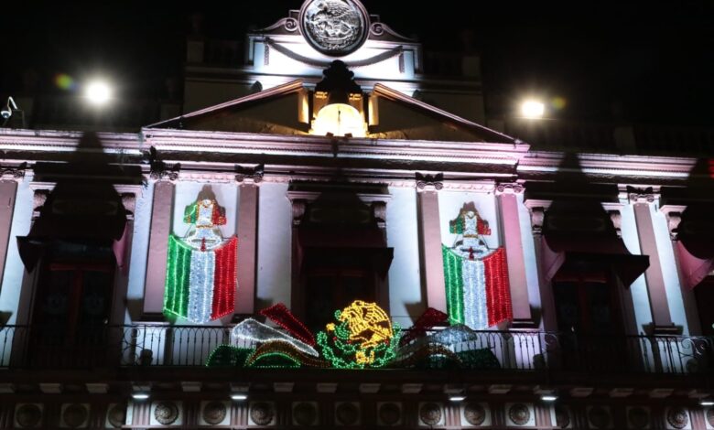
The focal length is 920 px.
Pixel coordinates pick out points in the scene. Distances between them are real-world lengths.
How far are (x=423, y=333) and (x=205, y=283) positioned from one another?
474cm

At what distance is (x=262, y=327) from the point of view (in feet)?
58.9

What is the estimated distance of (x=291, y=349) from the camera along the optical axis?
58.4 feet

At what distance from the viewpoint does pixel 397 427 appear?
59.9 ft

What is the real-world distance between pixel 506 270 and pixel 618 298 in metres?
2.60

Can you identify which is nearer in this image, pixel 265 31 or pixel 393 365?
pixel 393 365

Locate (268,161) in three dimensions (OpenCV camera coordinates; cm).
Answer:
(-201, -122, 2091)

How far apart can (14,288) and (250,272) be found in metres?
4.90

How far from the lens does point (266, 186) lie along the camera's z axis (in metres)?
20.8

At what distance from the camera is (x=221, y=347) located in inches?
714

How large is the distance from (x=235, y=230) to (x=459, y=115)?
6.20 meters

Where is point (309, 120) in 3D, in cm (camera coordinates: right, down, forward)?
(-111, -223, 2167)

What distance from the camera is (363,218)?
67.4ft

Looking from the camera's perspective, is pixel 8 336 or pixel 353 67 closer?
pixel 8 336

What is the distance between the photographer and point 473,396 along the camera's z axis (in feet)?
60.8

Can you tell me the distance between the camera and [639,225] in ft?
70.2

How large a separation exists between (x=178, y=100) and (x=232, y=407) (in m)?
7.78

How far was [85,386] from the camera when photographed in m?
17.5

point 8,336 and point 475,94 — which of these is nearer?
point 8,336

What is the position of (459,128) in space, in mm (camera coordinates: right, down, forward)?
(2451, -2059, 21891)

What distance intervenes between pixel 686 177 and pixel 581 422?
6947mm
